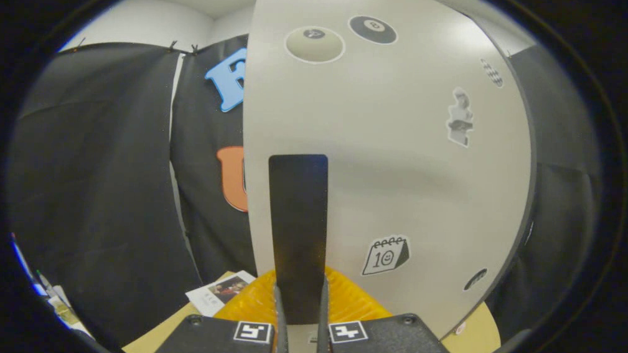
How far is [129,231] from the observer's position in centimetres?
63.5

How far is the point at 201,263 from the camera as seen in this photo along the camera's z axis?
0.940m

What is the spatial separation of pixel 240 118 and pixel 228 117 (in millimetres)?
70

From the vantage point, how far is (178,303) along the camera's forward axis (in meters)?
0.761

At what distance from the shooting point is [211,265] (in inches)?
36.61

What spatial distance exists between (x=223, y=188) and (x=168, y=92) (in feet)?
2.443

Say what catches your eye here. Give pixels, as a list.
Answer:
- table [480,337]
- shoe cabinet door [393,150]

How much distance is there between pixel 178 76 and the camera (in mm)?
888

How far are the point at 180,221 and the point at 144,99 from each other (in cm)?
81.7

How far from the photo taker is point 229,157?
0.872 meters

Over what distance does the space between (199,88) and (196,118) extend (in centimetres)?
20.6

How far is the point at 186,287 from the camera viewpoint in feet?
2.769

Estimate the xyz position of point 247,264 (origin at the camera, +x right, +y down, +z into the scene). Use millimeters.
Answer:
(-329, 501, 887)

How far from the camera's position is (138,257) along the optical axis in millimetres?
644

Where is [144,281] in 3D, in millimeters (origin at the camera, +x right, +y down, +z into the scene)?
(-870, 594, 628)
